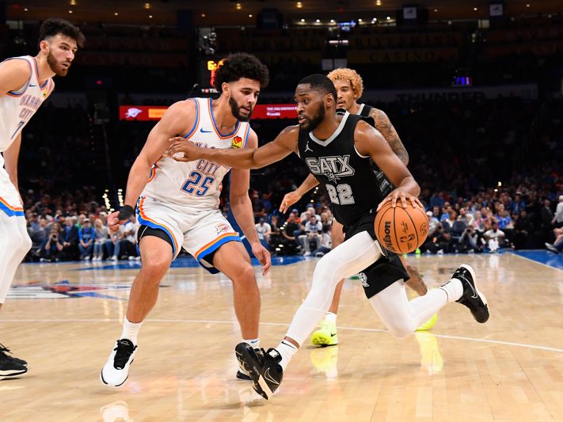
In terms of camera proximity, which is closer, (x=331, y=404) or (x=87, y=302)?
(x=331, y=404)

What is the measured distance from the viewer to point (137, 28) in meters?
32.8

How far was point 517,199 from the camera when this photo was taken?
70.0 feet

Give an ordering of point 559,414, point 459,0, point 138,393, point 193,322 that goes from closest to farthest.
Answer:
point 559,414
point 138,393
point 193,322
point 459,0

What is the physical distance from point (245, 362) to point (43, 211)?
1903cm

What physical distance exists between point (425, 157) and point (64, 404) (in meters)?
25.3

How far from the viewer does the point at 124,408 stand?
147 inches

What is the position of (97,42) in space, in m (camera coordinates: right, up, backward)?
(-8.02, 7.33, -31.31)

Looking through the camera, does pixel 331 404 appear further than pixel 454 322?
No

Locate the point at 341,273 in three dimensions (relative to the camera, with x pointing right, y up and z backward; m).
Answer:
(0.35, -0.36, -4.17)

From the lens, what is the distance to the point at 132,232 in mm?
19661

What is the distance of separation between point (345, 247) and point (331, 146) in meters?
0.60

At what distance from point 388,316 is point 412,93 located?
27.2 m

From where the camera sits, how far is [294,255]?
19.6 m

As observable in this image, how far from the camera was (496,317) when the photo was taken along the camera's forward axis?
6.90 m

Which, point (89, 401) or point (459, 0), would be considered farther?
point (459, 0)

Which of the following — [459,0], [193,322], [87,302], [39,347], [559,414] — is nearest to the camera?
[559,414]

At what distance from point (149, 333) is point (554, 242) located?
14.3 m

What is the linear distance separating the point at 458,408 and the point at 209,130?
229 centimetres

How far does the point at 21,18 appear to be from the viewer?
31016mm

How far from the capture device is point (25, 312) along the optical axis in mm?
8086

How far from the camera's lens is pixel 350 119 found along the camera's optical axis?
4.29m

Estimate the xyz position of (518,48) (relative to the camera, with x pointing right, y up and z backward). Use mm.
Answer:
(10305, 7066, -31388)
